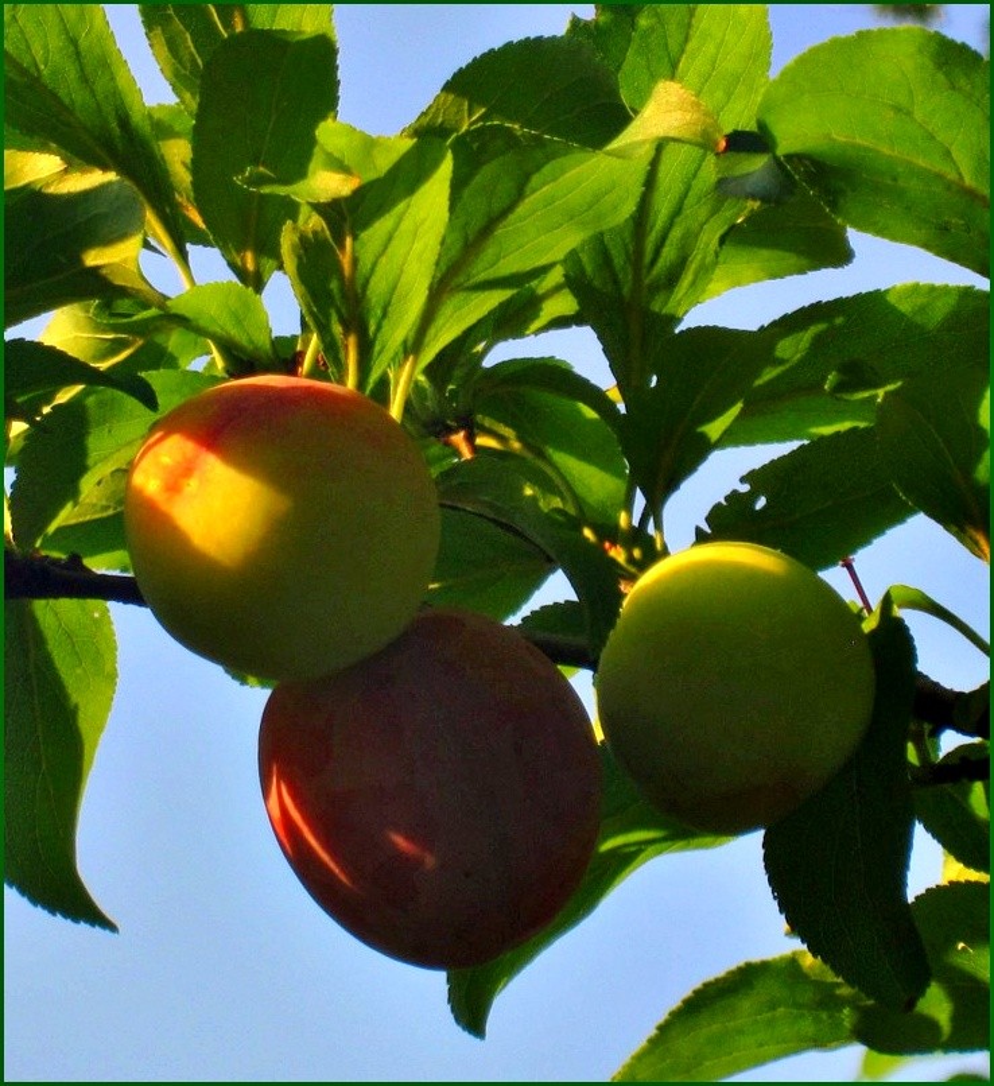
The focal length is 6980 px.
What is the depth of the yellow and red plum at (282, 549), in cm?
88.9
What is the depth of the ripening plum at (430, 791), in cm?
90.2
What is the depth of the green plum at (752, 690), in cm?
90.6
